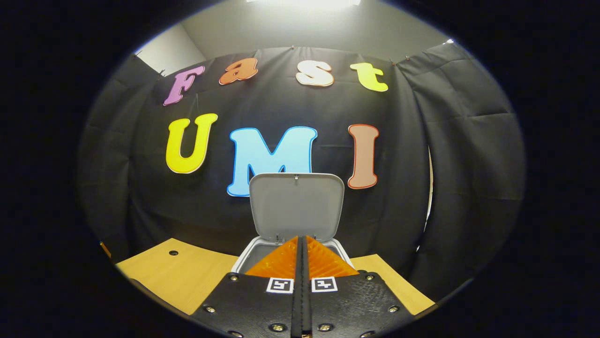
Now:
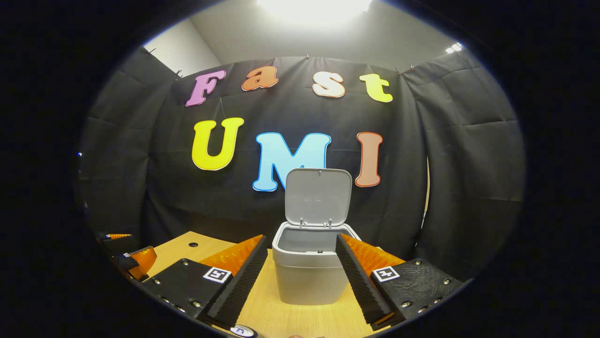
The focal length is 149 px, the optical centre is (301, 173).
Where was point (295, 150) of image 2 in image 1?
[274, 148]
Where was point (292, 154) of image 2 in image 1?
[271, 152]
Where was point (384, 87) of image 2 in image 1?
[378, 76]
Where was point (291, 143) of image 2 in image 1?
[270, 139]
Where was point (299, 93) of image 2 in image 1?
[280, 83]
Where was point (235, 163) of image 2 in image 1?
[209, 165]
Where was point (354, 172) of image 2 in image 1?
[346, 171]
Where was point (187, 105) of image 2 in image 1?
[164, 104]
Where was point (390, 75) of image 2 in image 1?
[383, 65]
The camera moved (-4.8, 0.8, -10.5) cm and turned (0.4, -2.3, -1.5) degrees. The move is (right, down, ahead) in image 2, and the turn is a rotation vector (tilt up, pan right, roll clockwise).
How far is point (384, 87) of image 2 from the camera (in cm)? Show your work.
Same point in image 1: (378, 76)
Lens distortion: too large to triangulate
Depth ≈ 66.8 cm
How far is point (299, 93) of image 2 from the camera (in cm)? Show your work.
Same point in image 1: (280, 83)
Lens distortion: too large to triangulate
Depth ≈ 66.5 cm
